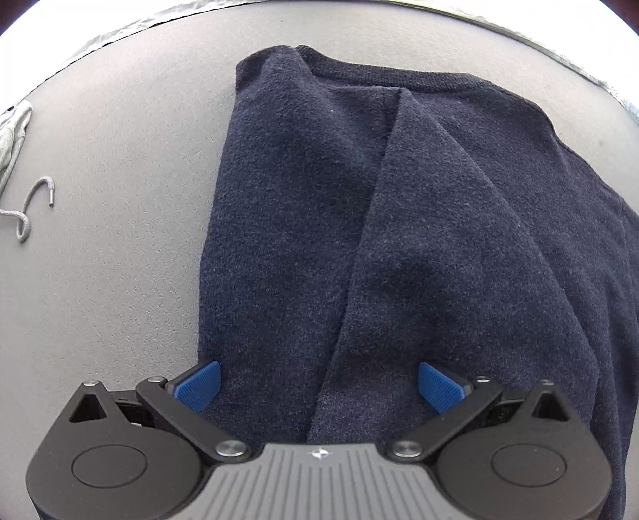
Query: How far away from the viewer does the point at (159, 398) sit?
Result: ~8.0 cm.
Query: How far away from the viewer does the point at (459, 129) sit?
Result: ~18.1 cm.
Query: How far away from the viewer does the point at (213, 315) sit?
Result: ~14.4 cm.
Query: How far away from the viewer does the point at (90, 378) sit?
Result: ~15.6 cm.
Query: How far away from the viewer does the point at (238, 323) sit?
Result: ~14.3 cm.
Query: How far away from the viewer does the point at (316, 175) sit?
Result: ~14.9 cm.
